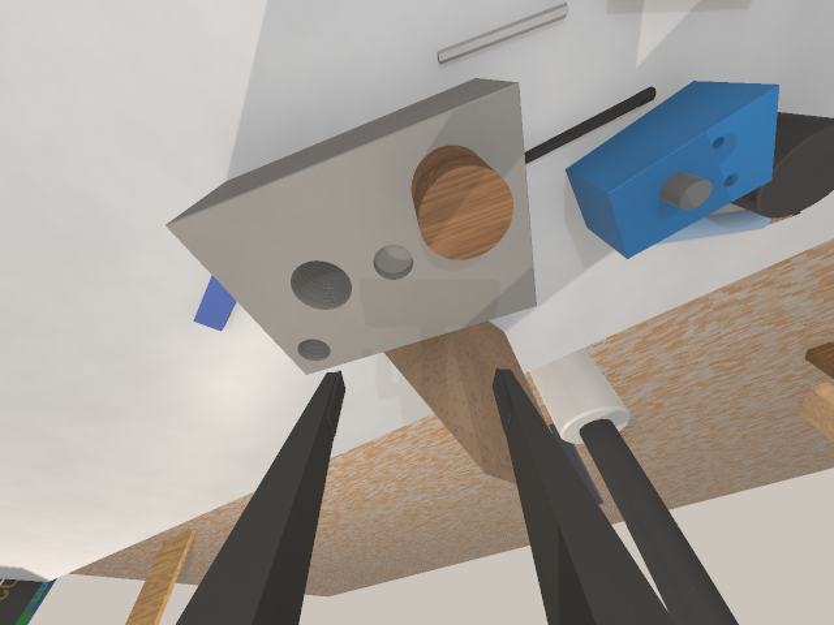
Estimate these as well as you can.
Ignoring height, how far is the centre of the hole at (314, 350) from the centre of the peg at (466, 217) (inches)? 4.9
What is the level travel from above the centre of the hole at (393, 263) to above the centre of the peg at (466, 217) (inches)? 1.8
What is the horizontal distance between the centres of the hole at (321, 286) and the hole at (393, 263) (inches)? 1.6
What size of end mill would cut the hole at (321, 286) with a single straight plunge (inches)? 1.2
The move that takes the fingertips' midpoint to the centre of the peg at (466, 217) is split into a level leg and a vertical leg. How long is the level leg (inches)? 2.4
